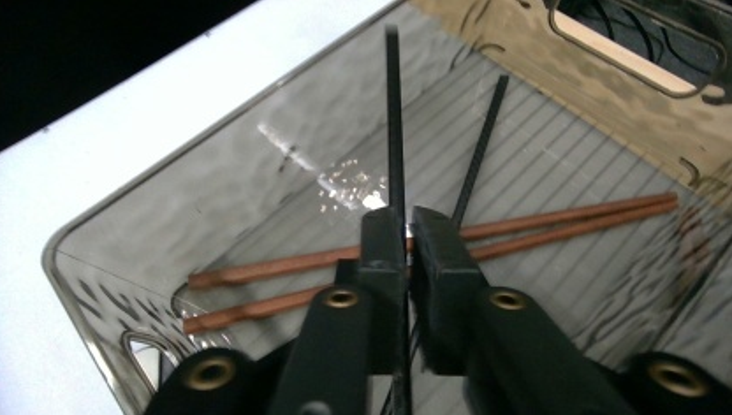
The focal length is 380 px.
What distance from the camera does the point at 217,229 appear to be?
0.19 m

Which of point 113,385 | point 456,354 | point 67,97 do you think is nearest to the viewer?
point 456,354

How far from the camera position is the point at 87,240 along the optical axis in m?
0.14

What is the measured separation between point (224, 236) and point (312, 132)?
0.228ft

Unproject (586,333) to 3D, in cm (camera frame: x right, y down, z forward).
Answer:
(9.9, 5.7, 17.1)

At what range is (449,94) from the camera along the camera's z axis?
0.790 ft

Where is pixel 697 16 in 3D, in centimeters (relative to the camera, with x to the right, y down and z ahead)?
(14.4, -8.3, 16.7)

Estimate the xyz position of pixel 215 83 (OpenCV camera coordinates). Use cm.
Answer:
(-10.2, -8.4, 25.9)

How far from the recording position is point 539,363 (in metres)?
0.05

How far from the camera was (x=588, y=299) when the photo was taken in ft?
0.59

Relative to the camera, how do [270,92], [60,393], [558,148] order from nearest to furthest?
[270,92] → [60,393] → [558,148]

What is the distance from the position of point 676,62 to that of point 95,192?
1.052ft

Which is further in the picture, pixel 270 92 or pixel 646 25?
pixel 646 25

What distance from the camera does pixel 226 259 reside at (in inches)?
7.90

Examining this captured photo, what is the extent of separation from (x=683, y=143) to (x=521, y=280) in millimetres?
117

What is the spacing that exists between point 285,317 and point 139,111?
0.17 metres

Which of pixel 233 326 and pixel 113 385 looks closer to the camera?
pixel 113 385

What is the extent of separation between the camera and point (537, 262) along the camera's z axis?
19.0 centimetres

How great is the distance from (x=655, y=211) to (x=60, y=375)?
0.30 meters

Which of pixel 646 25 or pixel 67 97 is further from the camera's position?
pixel 67 97

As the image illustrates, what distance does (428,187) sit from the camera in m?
0.21

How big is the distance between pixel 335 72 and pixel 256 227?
92 mm

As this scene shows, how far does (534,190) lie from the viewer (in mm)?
207
